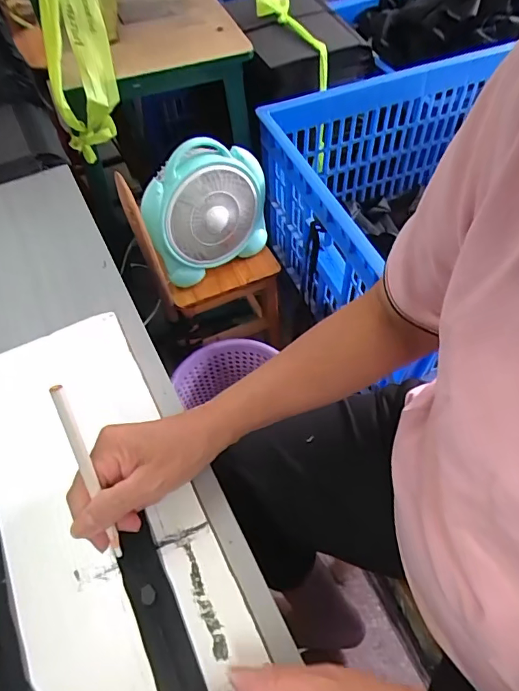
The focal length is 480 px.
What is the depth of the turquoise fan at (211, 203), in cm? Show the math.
Edges: (195, 137), (195, 285)
True size across the line of sight: about 27.3 cm
Apparent size = 285 - 137 = 148 px
Depth = focal length * true size / apparent size = 480 * 27.3 / 148 = 88.5 cm
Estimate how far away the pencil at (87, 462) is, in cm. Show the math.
Edges: (54, 385), (119, 557)
True size across the line of sight: about 13.0 cm
Apparent size = sqrt((119 - 54)^2 + (557 - 385)^2) = 184 px
Depth = focal length * true size / apparent size = 480 * 13.0 / 184 = 33.9 cm
